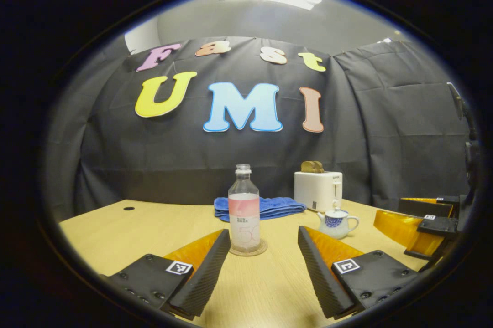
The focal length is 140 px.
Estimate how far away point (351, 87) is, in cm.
59.9
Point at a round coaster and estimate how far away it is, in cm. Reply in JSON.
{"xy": [263, 246], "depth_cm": 26.5}
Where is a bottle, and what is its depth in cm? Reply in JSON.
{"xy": [243, 192], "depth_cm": 24.0}
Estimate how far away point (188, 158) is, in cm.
54.6
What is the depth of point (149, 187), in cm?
52.2
